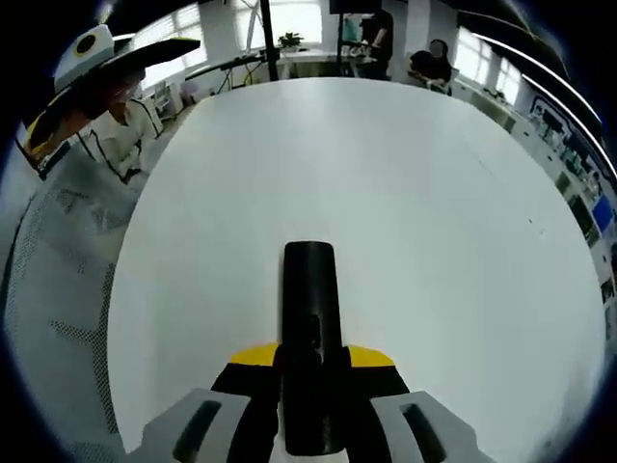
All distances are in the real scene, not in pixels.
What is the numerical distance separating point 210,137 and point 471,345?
0.452 meters

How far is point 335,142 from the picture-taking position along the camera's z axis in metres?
0.256

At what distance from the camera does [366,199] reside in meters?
0.196

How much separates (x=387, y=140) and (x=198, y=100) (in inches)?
155.10

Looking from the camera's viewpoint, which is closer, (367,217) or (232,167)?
(367,217)

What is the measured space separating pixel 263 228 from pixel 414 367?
0.559 feet

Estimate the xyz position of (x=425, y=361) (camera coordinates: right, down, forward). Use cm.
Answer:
(8.6, 8.6, 11.5)

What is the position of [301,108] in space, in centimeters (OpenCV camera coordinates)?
(-1.7, -27.1, 33.4)

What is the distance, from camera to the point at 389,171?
221 mm

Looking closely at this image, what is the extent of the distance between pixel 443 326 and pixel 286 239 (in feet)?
0.499

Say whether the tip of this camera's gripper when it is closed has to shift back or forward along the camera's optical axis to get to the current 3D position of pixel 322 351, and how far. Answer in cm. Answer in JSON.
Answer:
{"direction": "back", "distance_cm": 2.1}

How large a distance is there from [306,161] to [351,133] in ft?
0.343

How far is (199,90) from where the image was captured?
2365 millimetres

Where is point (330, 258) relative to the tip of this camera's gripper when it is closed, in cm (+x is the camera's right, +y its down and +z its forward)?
(0.4, -4.6, 2.3)

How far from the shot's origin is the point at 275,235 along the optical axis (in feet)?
0.577

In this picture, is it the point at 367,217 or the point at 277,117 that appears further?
the point at 277,117

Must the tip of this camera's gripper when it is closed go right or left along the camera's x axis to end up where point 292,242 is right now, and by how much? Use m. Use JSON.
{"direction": "left", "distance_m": 0.025}

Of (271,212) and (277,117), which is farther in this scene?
(277,117)

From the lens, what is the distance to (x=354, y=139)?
261 mm

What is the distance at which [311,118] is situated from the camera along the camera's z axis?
1.001ft

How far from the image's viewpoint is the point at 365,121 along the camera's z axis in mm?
299

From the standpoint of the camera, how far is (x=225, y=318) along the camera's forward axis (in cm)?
13.8

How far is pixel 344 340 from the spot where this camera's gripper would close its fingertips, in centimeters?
1.7

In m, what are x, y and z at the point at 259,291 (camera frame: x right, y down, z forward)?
(-0.038, 0.035, 0.150)

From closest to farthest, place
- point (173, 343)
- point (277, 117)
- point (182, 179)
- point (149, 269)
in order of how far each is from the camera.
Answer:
point (173, 343), point (149, 269), point (182, 179), point (277, 117)

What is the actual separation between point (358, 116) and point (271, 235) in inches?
11.55

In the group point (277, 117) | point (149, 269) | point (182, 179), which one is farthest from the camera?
point (277, 117)
